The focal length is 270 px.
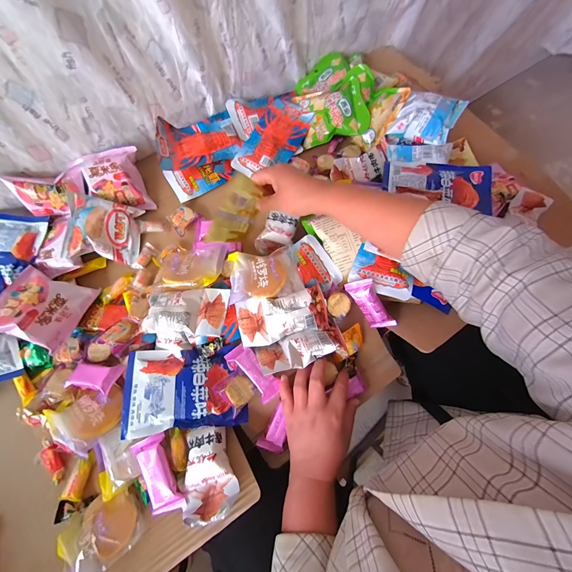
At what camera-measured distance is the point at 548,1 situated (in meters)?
0.913

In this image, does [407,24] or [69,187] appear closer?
[69,187]

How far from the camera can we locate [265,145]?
53.7cm

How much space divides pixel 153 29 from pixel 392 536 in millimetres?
711

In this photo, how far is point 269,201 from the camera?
0.429 metres

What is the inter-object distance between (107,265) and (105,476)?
0.334 m

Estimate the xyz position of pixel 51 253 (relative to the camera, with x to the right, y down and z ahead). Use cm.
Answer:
(-39.6, -5.4, 45.0)

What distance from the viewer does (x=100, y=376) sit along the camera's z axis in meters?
0.388

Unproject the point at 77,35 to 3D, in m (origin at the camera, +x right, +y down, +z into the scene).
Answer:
(-0.280, -0.336, 0.357)

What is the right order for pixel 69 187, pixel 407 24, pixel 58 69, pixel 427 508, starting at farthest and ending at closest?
pixel 407 24
pixel 69 187
pixel 58 69
pixel 427 508

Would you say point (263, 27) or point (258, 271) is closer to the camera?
point (258, 271)

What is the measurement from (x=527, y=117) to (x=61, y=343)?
1808mm

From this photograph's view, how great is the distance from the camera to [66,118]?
42.7 cm

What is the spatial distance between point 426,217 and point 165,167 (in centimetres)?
45.2

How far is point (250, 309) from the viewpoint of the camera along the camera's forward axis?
0.417 meters

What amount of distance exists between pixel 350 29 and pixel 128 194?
1.935 ft

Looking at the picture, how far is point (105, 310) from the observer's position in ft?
1.483

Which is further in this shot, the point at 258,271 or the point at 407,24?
the point at 407,24

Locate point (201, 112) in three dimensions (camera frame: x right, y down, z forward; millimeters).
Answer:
(-174, -355, 546)

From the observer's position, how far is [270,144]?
0.538 meters

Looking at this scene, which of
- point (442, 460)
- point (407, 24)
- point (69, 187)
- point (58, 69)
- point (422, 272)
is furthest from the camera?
point (407, 24)

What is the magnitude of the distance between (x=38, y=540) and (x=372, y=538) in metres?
0.626

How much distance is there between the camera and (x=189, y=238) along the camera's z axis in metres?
0.504
